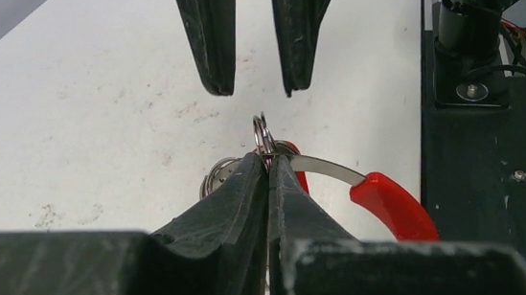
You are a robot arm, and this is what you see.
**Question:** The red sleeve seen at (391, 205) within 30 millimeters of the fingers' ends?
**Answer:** No.

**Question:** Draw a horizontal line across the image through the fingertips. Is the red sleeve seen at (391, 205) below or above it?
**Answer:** Below.

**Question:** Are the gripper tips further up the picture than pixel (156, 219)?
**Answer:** Yes.

